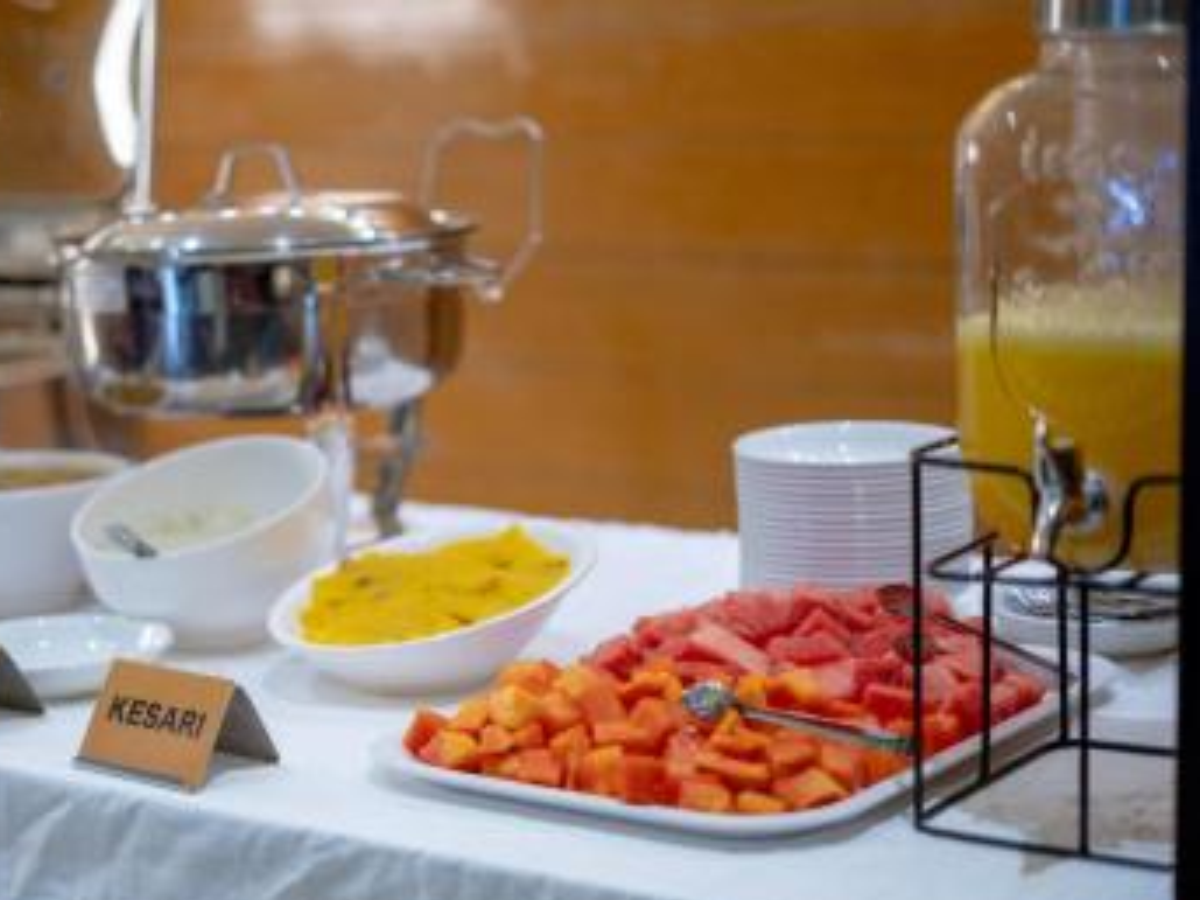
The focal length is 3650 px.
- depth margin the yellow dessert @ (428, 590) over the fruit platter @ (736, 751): 35 cm
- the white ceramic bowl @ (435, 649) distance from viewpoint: 228 cm
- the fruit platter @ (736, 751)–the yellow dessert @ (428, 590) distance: 39 cm
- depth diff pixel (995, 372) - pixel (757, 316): -165 cm
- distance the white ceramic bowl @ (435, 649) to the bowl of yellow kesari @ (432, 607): 8 cm
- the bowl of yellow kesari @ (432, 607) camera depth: 235 cm
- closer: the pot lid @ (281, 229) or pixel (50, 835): Pixel (50, 835)
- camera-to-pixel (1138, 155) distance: 196 cm
